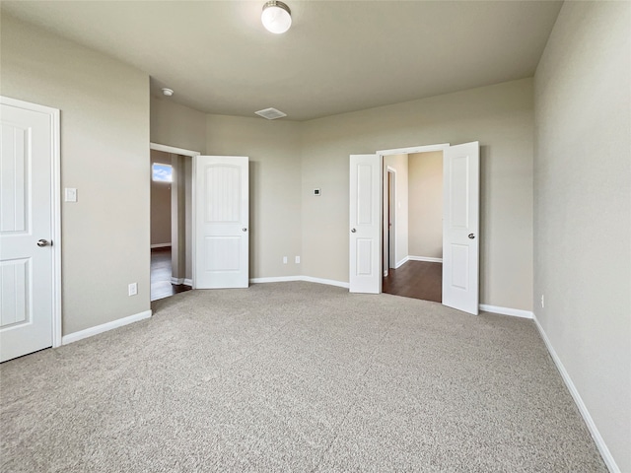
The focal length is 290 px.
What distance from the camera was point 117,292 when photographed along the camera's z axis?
9.97 feet

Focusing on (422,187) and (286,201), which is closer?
(286,201)

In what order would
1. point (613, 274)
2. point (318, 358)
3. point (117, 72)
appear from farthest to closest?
point (117, 72) > point (318, 358) > point (613, 274)

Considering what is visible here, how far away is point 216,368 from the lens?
2.20 meters

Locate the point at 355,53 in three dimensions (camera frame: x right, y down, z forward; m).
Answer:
(0.39, -1.79, 2.83)

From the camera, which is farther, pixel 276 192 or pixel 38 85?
pixel 276 192

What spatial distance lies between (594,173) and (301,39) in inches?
95.4

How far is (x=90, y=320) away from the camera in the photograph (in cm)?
281

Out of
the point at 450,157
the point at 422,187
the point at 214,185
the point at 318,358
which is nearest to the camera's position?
the point at 318,358

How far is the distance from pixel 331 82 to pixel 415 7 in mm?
1414

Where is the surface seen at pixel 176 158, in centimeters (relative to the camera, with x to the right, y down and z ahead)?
(-233, -132, 485)

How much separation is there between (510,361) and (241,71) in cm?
380

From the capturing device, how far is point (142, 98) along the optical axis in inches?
126

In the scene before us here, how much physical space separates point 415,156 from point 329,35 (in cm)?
543

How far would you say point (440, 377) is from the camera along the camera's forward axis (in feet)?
6.81

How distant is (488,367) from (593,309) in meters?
0.89

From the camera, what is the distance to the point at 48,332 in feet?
8.29

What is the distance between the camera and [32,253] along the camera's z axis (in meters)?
2.43

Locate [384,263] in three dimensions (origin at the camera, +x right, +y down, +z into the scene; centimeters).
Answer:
(132, 52, 555)

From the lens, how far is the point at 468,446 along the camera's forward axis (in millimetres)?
1457

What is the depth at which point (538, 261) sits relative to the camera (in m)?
2.94

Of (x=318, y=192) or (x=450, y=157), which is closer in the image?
(x=450, y=157)

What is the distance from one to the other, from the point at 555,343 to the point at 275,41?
3.51 metres
